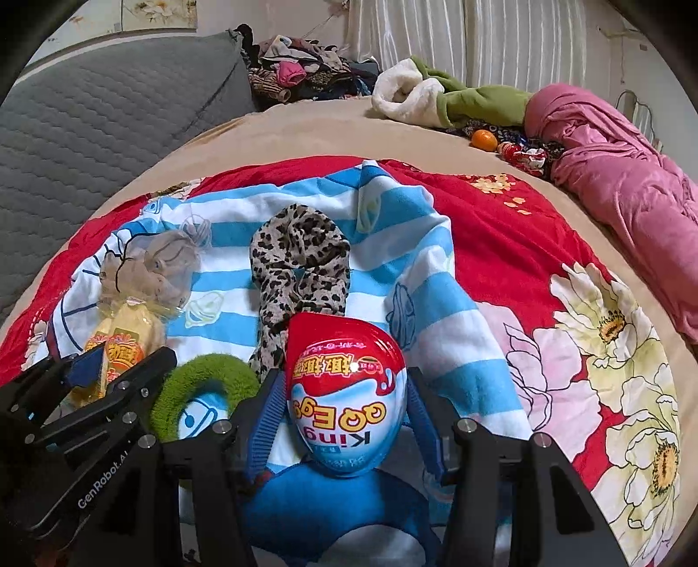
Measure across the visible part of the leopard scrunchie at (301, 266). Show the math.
True size ≈ 5.4 cm
Edge pixels: (259, 292), (348, 292)
Size in pixels = 348 − 259 = 89 px
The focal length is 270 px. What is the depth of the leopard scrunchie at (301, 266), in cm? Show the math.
Distance from the camera = focal length × true size / size in pixels = 270 × 5.4 / 89 = 16.4 cm
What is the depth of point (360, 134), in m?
0.516
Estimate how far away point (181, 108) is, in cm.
67.3
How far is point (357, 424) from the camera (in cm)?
9.0
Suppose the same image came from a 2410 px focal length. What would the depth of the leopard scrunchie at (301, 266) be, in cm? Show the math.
Distance from the camera = focal length × true size / size in pixels = 2410 × 5.4 / 89 = 146.2 cm
